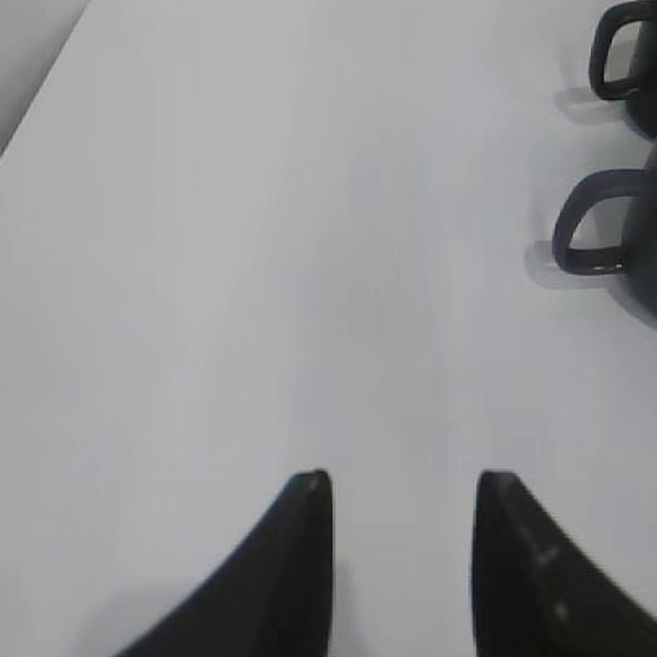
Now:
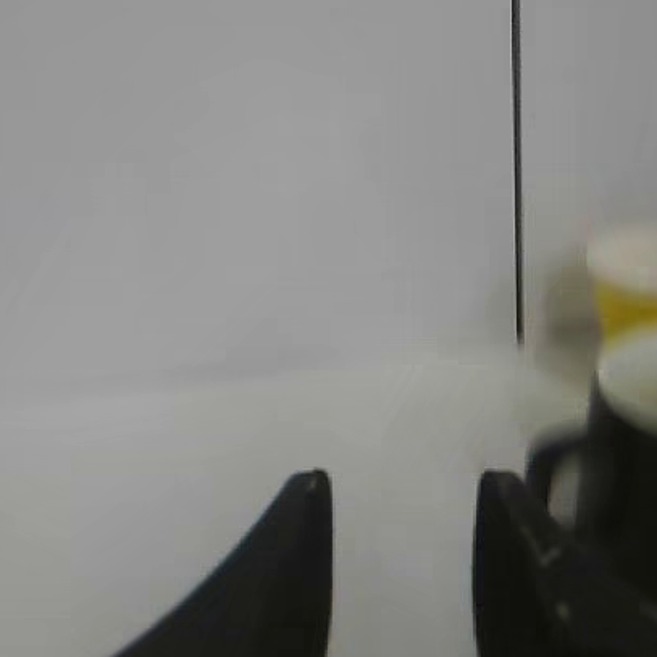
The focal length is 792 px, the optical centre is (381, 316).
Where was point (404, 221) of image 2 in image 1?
out of view
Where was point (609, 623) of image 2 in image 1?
on the gripper
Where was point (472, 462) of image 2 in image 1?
[557, 40]
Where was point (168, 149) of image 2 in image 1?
out of view
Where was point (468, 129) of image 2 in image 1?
out of view
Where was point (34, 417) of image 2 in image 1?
out of view
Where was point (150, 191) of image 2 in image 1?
out of view
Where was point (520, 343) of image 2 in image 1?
out of view
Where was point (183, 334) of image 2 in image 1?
out of view
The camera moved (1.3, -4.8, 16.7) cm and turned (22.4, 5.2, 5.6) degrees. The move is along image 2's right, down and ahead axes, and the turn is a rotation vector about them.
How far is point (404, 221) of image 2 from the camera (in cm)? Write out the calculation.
Same point in image 1: out of view, so can't triangulate
Depth by eye: about 45.6 cm
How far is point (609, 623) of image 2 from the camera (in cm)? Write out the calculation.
Same point in image 1: it moves with the camera, so can't triangulate
Depth by eye: about 7.7 cm
